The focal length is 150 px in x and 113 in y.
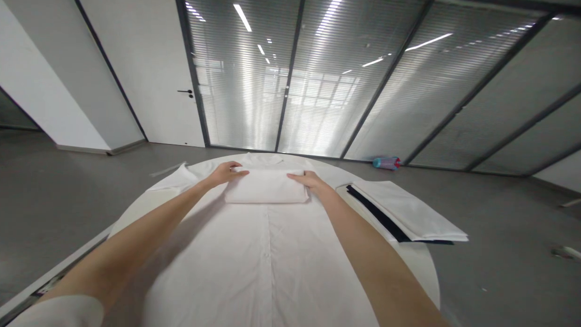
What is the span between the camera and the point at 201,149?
222.7 centimetres

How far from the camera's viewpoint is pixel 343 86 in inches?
249.32

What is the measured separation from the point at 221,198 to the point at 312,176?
0.29m

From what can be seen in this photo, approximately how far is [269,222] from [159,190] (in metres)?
0.38

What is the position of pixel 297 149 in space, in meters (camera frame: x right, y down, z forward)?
(0.154, -0.438, 3.485)

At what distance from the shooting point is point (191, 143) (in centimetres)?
218.8

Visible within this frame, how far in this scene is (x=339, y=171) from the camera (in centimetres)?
68.2

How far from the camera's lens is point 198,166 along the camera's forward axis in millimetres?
578

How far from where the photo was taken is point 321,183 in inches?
16.12

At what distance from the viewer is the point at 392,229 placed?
0.39m

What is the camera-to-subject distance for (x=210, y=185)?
36.5 cm

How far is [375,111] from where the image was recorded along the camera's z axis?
8.019 feet

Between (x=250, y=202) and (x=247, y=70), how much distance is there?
381.6cm

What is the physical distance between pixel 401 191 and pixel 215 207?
56.3 centimetres

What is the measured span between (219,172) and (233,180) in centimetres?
6.1

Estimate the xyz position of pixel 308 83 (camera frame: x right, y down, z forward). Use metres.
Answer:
(0.781, -4.843, 7.050)

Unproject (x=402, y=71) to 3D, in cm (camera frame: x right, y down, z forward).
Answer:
(173.2, -190.4, 254.7)

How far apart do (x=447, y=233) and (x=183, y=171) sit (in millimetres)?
800
